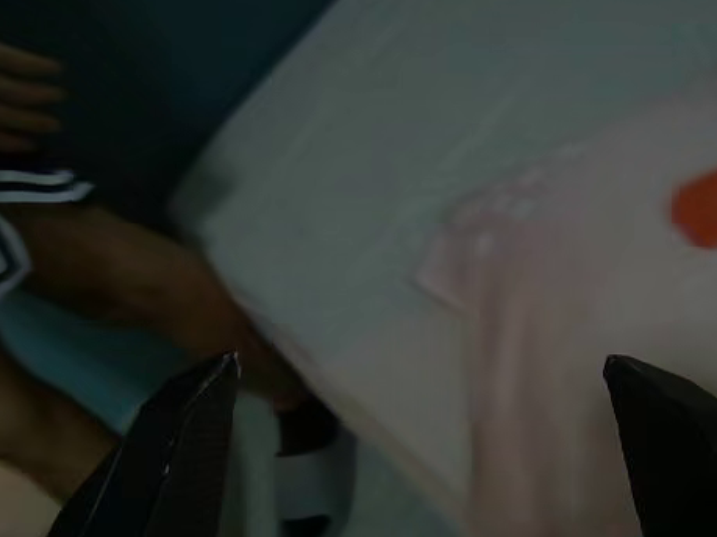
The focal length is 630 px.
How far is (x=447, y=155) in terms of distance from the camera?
1.991 feet

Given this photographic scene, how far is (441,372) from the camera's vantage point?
45.2 cm

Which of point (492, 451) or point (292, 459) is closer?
point (492, 451)

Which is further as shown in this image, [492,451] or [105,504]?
[492,451]

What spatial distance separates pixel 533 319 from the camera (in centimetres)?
28.1

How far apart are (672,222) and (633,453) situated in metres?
0.162

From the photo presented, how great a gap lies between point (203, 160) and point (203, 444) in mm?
833

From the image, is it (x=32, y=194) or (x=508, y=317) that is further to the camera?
(x=32, y=194)

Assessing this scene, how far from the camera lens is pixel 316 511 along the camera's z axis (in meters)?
0.868

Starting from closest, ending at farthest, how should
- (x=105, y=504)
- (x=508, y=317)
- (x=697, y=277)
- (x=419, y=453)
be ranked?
(x=105, y=504) → (x=697, y=277) → (x=508, y=317) → (x=419, y=453)

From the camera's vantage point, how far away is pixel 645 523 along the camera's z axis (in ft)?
0.313

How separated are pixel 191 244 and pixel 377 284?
0.323 m

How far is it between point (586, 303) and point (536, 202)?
7.9 centimetres

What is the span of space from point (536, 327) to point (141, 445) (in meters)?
0.224

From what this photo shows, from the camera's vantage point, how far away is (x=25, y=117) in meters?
0.468

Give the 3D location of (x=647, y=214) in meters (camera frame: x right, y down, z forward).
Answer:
(0.114, -0.021, 0.248)

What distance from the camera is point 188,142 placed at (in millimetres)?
897

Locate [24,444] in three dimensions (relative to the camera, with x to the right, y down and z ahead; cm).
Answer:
(-32.7, 17.2, 61.9)

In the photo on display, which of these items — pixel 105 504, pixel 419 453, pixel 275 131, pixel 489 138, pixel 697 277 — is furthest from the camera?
pixel 275 131

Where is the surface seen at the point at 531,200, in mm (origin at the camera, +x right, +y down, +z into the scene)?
(87, -34, 317)

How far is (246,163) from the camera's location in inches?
32.67

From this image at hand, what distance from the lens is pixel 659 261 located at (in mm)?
232

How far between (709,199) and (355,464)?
30.18 inches
